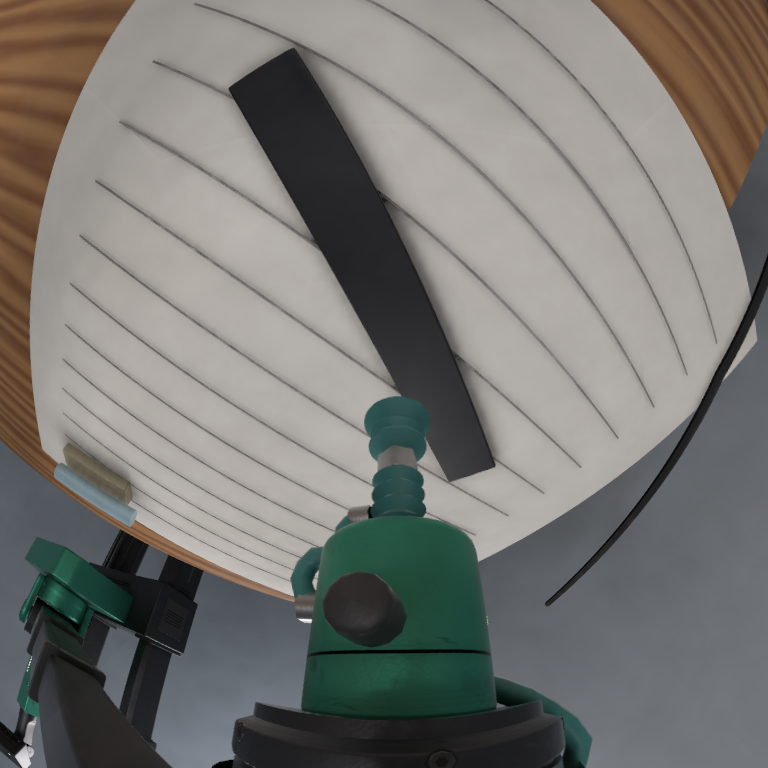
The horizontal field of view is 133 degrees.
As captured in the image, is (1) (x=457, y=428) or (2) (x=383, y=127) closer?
(2) (x=383, y=127)

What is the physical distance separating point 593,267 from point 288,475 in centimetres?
34.3

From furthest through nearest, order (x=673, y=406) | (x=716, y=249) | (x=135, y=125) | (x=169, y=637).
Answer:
1. (x=169, y=637)
2. (x=673, y=406)
3. (x=716, y=249)
4. (x=135, y=125)

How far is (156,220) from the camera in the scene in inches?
7.43

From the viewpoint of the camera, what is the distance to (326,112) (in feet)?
0.487

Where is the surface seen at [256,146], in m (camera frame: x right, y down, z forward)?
(-0.083, -0.155, 0.166)

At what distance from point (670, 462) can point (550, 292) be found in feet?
1.062

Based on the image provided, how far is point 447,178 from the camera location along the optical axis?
0.588ft

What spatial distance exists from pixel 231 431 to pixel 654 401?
44.1 centimetres

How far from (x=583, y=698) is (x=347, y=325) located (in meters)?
1.058

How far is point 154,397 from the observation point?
28.1 centimetres

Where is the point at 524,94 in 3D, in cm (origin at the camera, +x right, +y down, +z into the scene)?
(9.0, -18.6, 14.1)

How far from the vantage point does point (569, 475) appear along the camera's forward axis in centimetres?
32.9

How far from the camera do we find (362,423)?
289 mm

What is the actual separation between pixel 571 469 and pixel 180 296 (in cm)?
42.2

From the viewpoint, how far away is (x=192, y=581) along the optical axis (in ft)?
2.434

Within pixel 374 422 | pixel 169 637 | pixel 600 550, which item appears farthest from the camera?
pixel 169 637

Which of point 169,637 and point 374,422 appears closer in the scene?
point 374,422

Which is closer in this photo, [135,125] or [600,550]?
[135,125]

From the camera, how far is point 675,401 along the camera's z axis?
10.63 inches

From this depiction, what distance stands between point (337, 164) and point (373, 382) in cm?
16.4

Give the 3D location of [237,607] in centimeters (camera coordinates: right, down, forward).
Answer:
(-90.9, 138.6, 158.7)

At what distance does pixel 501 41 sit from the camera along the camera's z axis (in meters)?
0.120
